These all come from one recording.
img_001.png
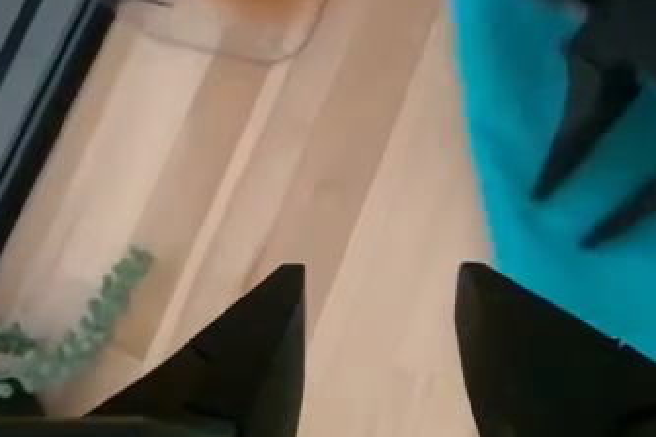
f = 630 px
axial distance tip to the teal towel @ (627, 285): 169 millimetres
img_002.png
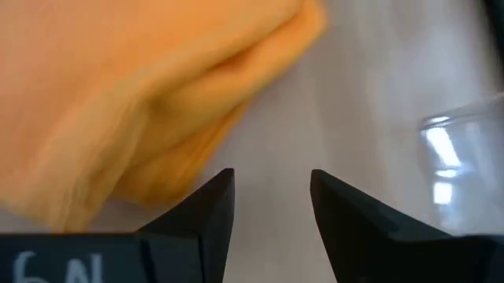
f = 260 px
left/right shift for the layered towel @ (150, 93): left by 53 millimetres
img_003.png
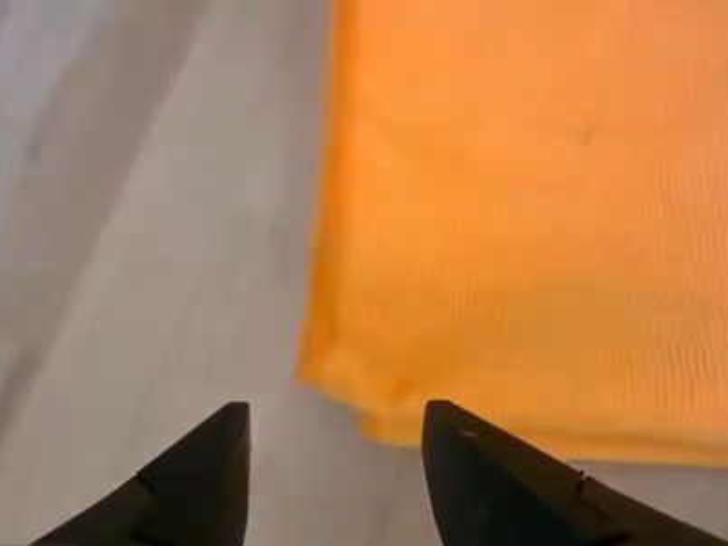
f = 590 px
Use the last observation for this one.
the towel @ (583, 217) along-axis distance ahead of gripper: 98 millimetres
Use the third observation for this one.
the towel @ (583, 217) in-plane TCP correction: right by 89 millimetres, then up by 25 millimetres
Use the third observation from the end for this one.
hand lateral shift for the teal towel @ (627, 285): right by 135 millimetres
